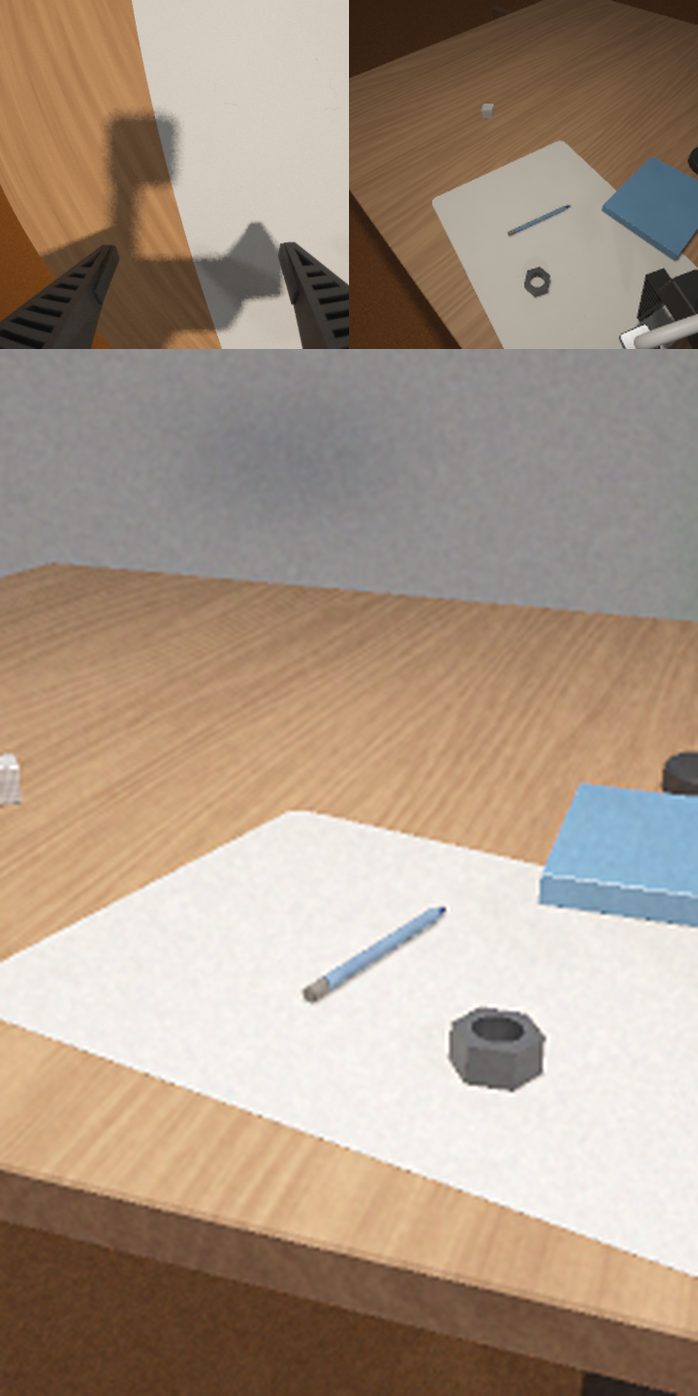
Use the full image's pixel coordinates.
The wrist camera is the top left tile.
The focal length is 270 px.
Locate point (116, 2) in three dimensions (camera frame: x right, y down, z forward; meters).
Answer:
(-0.035, -0.093, 0.123)

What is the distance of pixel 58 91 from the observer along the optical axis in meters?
0.137

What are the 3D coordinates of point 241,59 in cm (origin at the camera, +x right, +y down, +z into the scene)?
(3.3, -5.9, 12.4)

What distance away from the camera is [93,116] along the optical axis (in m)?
0.138

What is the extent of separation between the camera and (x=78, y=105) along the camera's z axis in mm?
138

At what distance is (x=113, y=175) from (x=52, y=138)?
0.043 metres

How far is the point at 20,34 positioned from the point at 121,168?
0.108 meters

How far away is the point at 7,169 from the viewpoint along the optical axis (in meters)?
0.151

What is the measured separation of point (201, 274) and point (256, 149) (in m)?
0.081

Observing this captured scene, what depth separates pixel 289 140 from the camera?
131mm

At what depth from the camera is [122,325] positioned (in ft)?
0.554

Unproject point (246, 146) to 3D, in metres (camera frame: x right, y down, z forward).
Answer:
(0.037, -0.014, 0.134)

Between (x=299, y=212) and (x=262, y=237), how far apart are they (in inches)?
1.05

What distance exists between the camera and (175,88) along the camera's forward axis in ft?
0.429

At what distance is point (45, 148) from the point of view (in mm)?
145

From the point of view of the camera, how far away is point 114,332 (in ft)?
0.564
